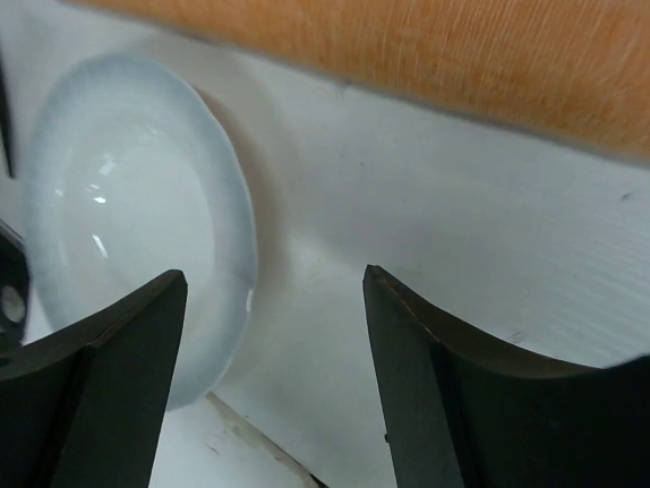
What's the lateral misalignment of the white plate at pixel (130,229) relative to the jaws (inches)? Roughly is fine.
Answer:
Left by 4 inches
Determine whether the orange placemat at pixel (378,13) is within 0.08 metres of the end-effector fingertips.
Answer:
No
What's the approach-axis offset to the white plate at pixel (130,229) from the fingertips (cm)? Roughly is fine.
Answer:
9 centimetres
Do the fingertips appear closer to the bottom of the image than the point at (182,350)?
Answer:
No
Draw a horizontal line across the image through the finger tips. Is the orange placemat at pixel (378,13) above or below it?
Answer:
Above
